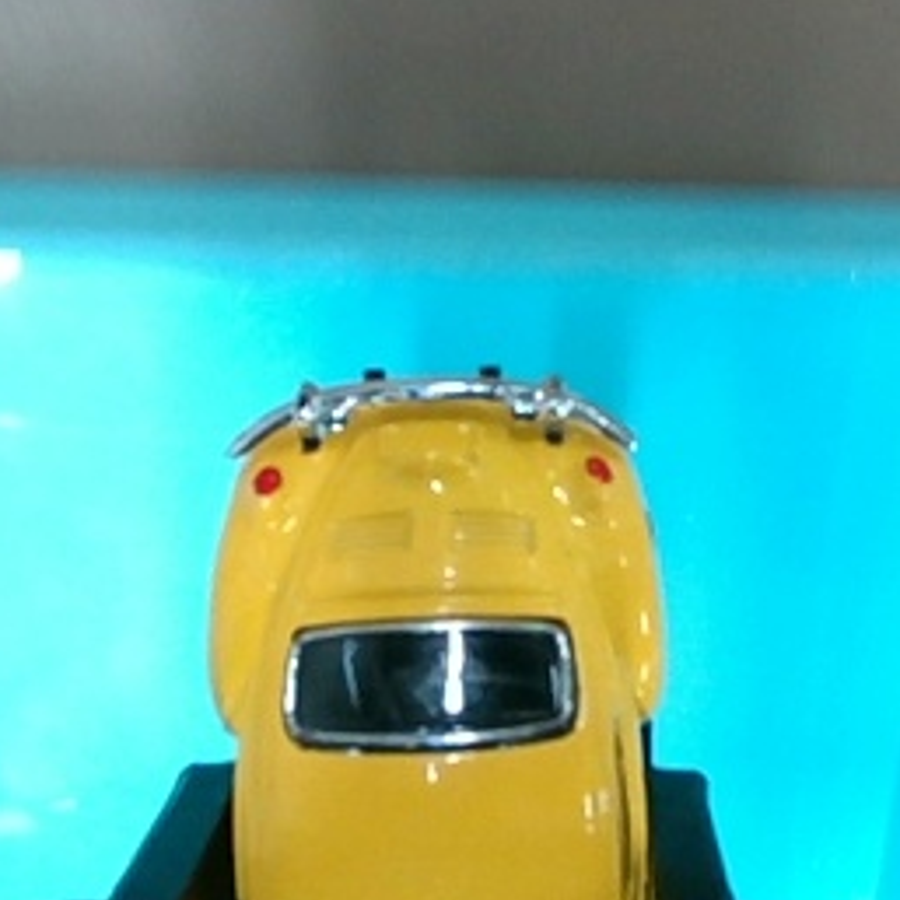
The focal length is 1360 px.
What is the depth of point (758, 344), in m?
0.33
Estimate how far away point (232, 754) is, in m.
0.34
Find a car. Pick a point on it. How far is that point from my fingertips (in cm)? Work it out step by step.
Where the fingertips would meet: at (440, 843), depth ~ 16.4 cm
Car: at (439, 824), depth ~ 12.0 cm
Forward = object depth - fingertip depth = 12.0 - 16.4 = -4.4 cm
Right of the fingertips ~ 0.3 cm
Down from the fingertips ~ -1.8 cm
Total distance = sqrt(forward**2 + right**2 + down**2) = sqrt((-4.4)**2 + 0.3**2 + (-1.8)**2) = 4.8 cm
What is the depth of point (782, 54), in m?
0.31
